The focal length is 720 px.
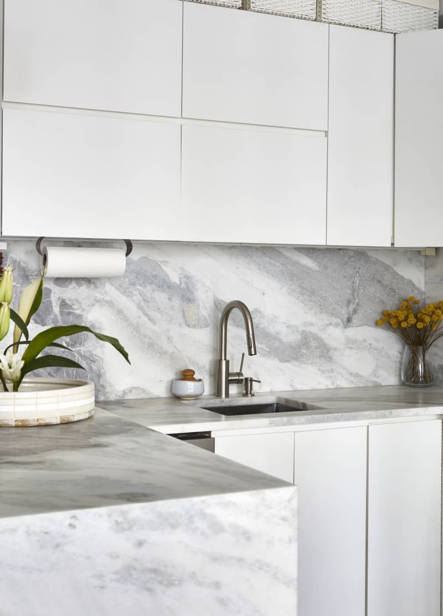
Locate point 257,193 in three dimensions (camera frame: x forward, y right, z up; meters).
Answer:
(2.70, 0.13, 0.43)

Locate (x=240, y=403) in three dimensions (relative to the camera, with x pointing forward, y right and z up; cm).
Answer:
(294, 8, -39)

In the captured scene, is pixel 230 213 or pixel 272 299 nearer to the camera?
pixel 230 213

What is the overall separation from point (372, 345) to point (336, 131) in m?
1.05

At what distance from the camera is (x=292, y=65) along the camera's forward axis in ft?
9.02

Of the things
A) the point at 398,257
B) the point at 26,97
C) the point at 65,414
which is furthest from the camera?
the point at 398,257

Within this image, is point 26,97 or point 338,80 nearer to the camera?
point 26,97

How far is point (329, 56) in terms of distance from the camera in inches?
111

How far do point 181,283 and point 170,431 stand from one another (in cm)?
79

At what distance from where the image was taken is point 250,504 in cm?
102

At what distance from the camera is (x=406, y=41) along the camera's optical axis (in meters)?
2.96

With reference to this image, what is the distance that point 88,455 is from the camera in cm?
125

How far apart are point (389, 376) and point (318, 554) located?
3.65ft

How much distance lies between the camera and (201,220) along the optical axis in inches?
103

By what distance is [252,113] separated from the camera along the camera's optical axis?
2684 millimetres

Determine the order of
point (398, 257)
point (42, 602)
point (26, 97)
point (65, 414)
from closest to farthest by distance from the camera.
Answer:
point (42, 602) < point (65, 414) < point (26, 97) < point (398, 257)

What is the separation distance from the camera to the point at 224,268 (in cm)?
304

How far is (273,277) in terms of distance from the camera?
3139 mm

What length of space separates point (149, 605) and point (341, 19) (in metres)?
2.53

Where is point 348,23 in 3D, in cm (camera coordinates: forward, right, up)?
(289, 51, 113)

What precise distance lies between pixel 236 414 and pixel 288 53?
56.2 inches

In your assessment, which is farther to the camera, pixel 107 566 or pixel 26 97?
pixel 26 97

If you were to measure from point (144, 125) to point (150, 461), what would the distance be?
1609 millimetres
